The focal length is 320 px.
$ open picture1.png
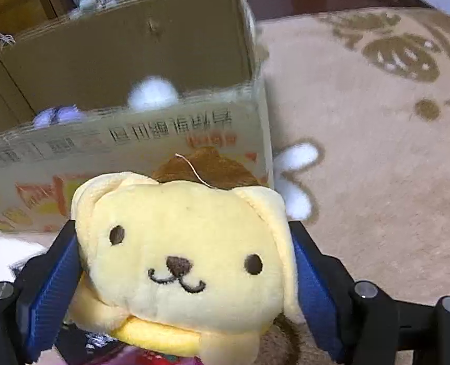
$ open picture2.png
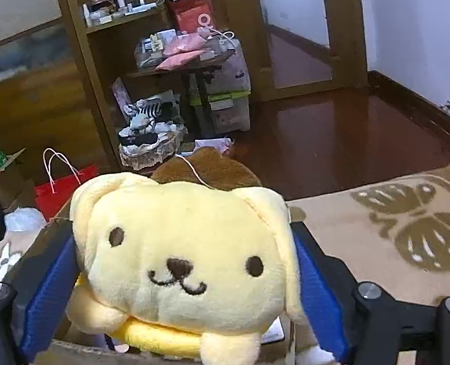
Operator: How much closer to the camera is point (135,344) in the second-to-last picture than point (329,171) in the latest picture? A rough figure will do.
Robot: 120 centimeters
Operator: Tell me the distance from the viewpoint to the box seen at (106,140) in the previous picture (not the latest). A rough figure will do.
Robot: 14 centimeters
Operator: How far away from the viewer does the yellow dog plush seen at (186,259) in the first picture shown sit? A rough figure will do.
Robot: 9 centimeters
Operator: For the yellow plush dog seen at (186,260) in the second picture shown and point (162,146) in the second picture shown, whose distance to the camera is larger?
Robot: Point (162,146) in the second picture shown
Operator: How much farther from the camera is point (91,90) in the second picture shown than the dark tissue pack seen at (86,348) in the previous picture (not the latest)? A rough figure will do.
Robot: 107 centimeters
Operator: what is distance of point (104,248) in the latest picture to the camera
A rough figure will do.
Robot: 9 centimeters
